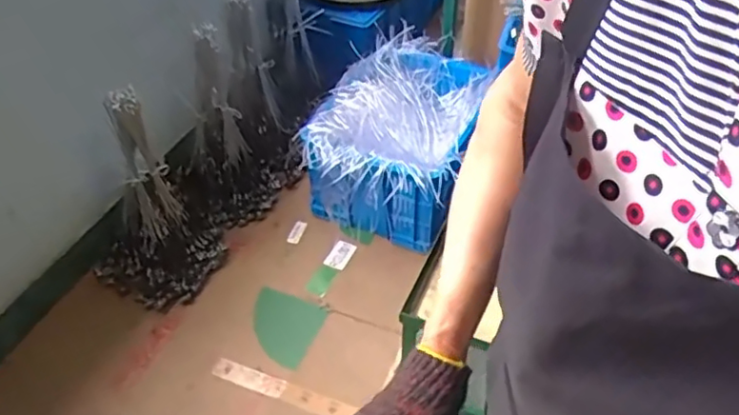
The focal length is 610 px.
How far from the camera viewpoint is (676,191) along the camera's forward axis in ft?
0.740

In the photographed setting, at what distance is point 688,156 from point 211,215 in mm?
1771

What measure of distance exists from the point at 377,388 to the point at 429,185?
1.674 ft

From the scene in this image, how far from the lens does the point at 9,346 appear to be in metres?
1.583

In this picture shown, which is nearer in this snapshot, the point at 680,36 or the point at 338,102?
the point at 680,36

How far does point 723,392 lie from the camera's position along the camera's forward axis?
0.207 meters

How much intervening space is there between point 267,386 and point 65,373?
542mm

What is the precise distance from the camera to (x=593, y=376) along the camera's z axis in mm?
263

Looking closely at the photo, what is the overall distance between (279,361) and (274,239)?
379 mm

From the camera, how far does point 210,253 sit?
1751 millimetres

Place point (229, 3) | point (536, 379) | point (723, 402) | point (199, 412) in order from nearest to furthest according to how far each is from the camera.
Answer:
point (723, 402), point (536, 379), point (199, 412), point (229, 3)

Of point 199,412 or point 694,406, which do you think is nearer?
point 694,406

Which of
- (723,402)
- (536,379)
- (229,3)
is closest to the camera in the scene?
(723,402)

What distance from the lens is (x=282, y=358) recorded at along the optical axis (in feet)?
5.297

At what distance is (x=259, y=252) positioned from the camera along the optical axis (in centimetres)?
178.4

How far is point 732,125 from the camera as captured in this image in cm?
19.7

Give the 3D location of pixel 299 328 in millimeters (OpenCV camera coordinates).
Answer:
(-192, 333, 1682)

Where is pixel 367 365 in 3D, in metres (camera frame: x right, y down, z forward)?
(-0.006, 0.388, 1.500)

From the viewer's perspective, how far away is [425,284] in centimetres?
117.1

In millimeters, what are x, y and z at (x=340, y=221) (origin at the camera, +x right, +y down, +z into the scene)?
(-81, 39, 1711)

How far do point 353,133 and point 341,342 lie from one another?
0.544m

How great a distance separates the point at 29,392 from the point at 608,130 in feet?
5.405

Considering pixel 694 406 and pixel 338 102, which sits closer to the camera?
pixel 694 406
